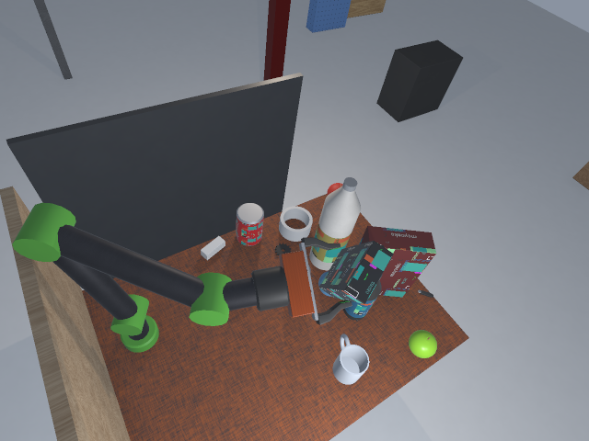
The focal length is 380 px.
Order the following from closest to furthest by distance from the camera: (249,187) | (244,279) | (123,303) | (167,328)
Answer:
(244,279) < (123,303) < (167,328) < (249,187)

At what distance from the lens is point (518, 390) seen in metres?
1.544

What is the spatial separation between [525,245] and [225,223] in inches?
63.12

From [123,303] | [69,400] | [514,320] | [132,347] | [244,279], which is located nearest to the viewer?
[69,400]

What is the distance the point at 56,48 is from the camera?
7.428 feet

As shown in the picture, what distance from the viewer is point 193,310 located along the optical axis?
574 millimetres

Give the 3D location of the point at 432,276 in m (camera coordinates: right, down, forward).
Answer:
(0.669, 0.271, 1.839)

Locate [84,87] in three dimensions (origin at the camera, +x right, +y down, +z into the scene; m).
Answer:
(-1.332, -0.842, 2.394)

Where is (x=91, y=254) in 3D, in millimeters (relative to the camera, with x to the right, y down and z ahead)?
(-297, 49, 553)

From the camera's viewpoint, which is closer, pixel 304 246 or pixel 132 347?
pixel 304 246

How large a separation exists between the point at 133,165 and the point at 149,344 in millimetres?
541

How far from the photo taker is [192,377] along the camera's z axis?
84.1 centimetres

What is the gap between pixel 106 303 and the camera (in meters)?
0.697

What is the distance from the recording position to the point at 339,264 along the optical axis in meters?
0.691

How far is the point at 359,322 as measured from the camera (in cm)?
97.2

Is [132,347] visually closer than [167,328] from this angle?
Yes

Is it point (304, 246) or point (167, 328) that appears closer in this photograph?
point (304, 246)

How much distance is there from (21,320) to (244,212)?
111.7cm

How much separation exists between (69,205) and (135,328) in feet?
1.790

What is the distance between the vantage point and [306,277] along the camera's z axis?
62.1 centimetres

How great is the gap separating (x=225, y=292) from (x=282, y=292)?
0.090 m

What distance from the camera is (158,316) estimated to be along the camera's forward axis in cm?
91.6

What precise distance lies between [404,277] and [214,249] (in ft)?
1.648
